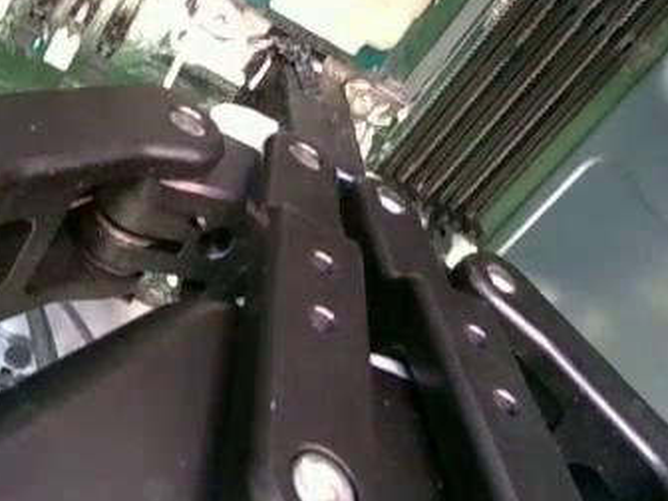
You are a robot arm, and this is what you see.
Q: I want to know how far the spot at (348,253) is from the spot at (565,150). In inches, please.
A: 6.5 in
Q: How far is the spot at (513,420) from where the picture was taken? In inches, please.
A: 3.6 in
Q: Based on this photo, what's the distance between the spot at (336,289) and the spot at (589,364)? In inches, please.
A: 1.8 in
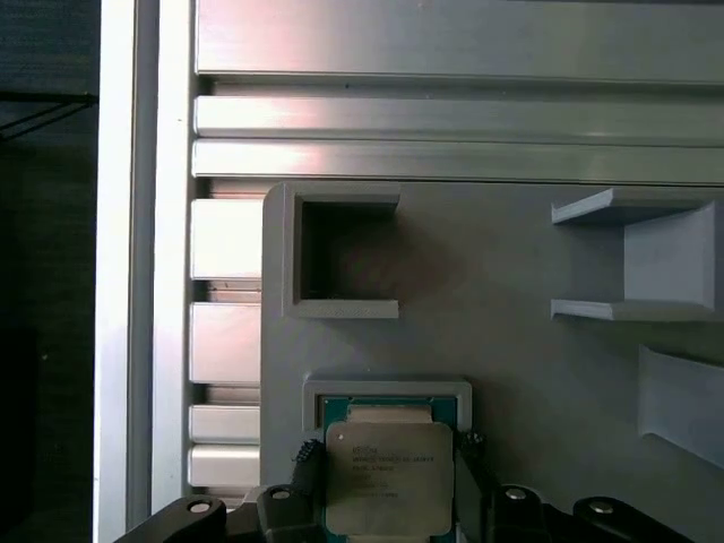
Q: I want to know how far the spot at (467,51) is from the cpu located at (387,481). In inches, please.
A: 6.3 in
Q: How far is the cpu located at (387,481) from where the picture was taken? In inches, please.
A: 5.9 in
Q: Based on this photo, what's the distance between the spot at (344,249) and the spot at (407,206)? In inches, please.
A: 1.1 in
